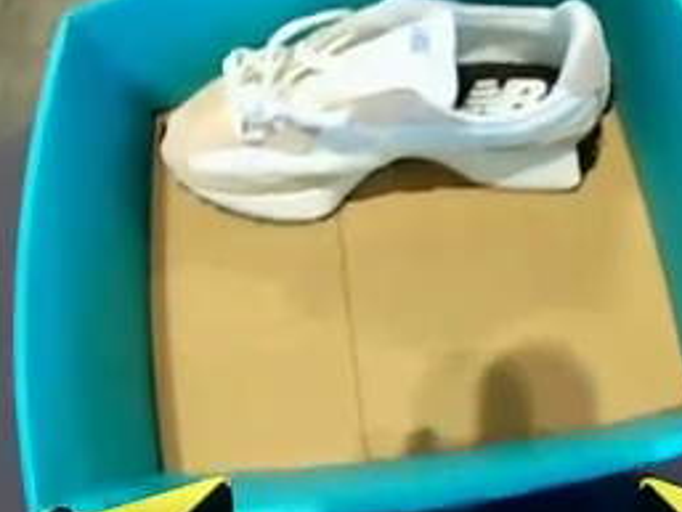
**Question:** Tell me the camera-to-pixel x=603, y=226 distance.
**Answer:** approx. 0.342 meters

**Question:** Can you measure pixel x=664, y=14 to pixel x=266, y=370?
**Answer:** approx. 0.329 meters

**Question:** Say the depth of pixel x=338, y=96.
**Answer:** approx. 0.289 meters

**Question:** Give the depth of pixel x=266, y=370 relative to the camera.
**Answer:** approx. 0.356 meters

